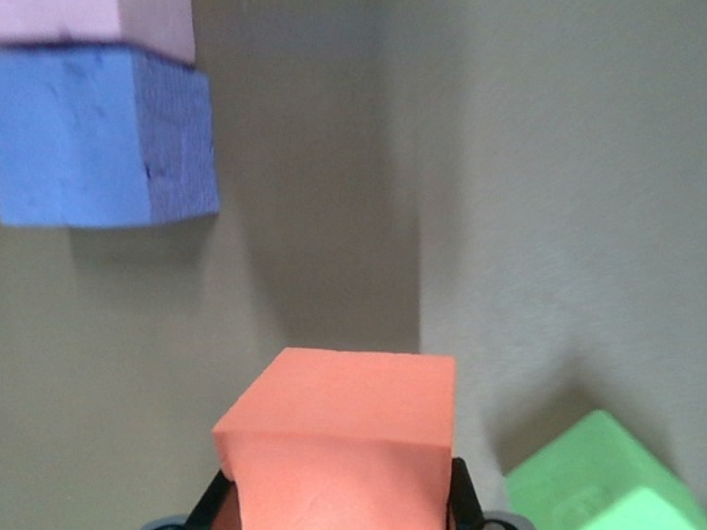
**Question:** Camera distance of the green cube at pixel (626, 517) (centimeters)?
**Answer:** approx. 18 cm

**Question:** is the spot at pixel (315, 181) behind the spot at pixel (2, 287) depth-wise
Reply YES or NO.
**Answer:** NO

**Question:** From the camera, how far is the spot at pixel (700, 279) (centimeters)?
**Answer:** approx. 22 cm

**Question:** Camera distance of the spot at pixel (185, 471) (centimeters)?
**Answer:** approx. 28 cm

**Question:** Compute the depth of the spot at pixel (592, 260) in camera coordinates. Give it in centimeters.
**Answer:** approx. 22 cm

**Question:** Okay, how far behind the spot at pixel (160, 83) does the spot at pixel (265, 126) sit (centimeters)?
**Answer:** approx. 4 cm

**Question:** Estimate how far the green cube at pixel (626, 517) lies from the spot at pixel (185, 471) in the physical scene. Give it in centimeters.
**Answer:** approx. 21 cm

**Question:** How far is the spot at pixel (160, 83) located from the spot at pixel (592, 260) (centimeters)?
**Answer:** approx. 19 cm

